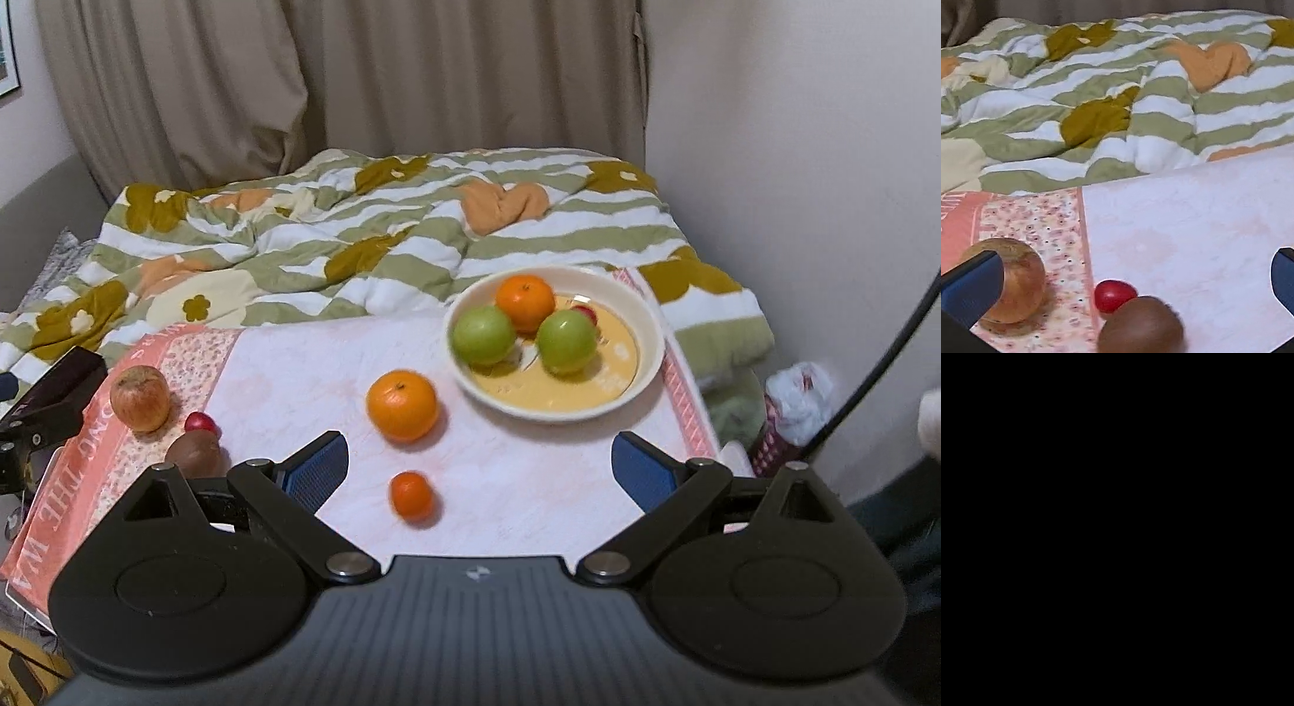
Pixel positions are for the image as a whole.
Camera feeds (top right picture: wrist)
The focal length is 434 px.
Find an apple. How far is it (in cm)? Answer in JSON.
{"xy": [1016, 281], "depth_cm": 29.7}
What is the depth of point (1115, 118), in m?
0.847
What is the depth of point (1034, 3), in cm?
140.6
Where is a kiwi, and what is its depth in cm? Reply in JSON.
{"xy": [1141, 333], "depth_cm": 27.9}
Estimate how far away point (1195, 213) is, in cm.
41.6
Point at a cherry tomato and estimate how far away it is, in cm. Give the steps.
Location: (1113, 295)
Edge pixels: (1094, 305), (1129, 283)
Apparent size = √((1129 - 1094)² + (305 - 283)²) = 41 px
True size ≈ 3.2 cm
Distance from the camera = focal length · true size / apparent size = 434 · 3.2 / 41 = 33.9 cm
